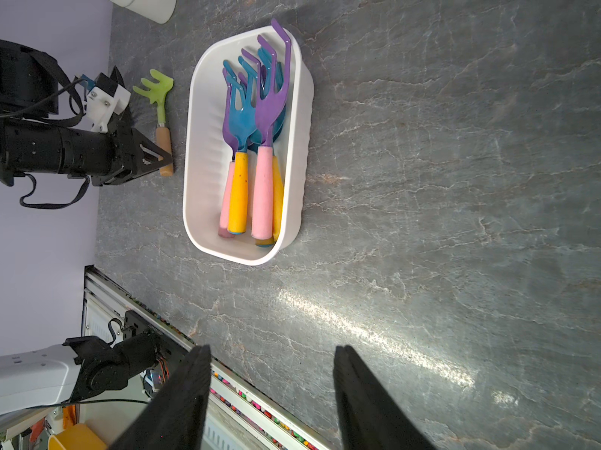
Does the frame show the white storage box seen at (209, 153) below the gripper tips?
No.

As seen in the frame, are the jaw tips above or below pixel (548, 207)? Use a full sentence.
The jaw tips appear below pixel (548, 207) in the frame.

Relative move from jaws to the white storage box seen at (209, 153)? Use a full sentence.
The move is 89 mm left, 4 mm up and 301 mm forward.

